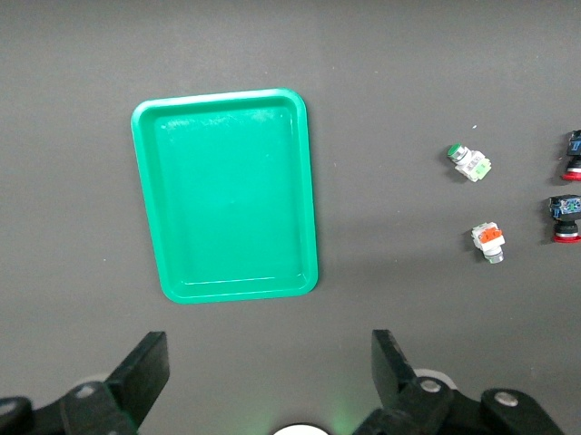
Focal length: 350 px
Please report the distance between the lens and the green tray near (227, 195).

0.577 meters

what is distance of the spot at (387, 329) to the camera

0.637 meters

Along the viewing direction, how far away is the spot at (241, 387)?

0.669 meters

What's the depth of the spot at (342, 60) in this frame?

0.528 meters

